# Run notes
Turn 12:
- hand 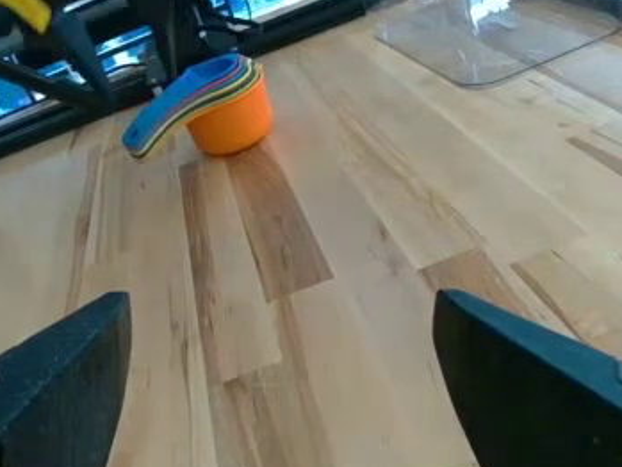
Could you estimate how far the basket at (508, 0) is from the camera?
47.6 centimetres
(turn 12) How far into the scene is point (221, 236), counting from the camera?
42.6 centimetres
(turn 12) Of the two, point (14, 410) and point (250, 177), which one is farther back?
point (250, 177)
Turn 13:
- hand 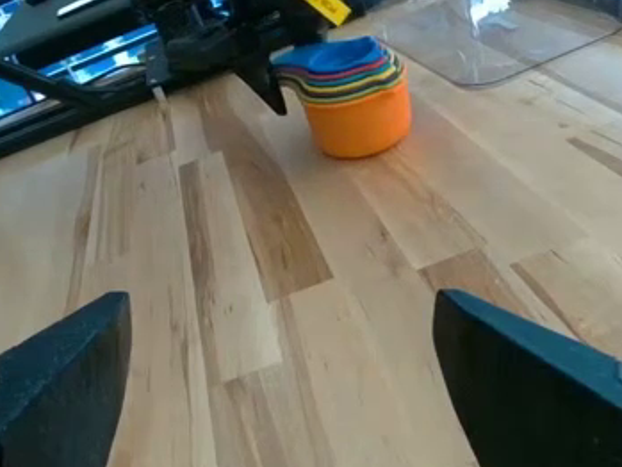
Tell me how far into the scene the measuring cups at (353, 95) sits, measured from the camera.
42.6 centimetres
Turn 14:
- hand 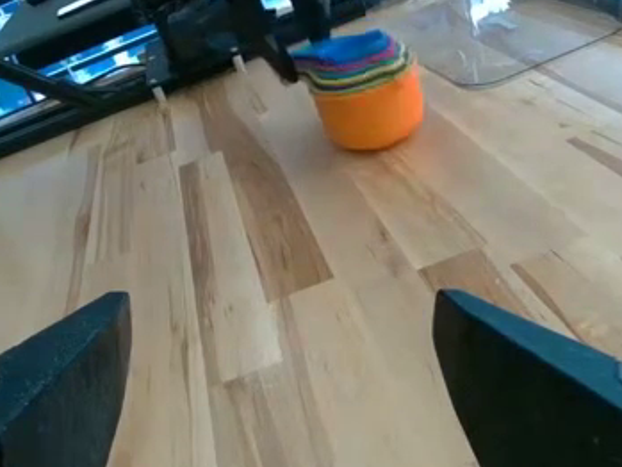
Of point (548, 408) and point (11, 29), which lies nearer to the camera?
point (548, 408)
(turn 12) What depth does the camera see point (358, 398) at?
28.5 centimetres
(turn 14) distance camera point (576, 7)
50.0 centimetres
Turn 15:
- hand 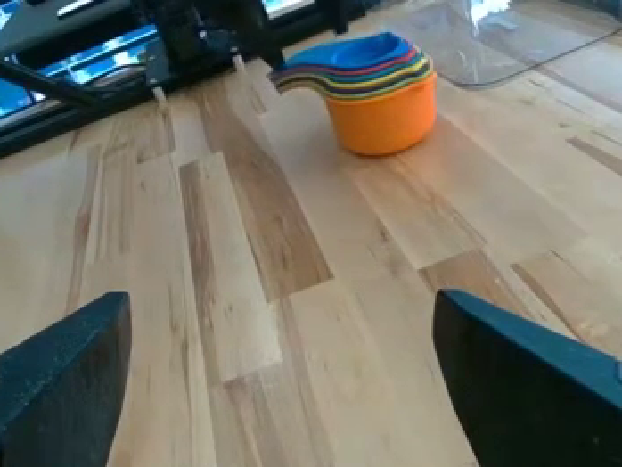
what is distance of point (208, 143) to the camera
56.2 centimetres
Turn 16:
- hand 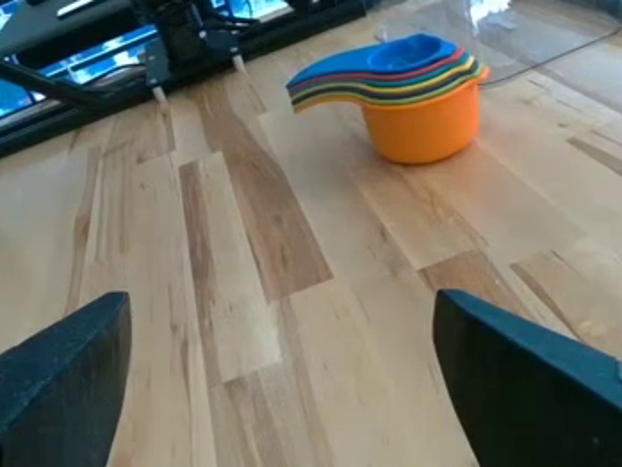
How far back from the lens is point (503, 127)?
44.2 centimetres
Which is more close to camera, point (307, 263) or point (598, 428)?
point (598, 428)
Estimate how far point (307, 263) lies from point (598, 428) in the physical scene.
30.8 centimetres
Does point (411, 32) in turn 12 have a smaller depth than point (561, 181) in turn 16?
nope
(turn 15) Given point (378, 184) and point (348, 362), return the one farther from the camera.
point (378, 184)
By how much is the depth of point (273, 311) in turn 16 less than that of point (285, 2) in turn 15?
44.8 centimetres
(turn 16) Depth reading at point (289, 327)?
33.5 centimetres
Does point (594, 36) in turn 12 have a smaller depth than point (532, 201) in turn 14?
nope
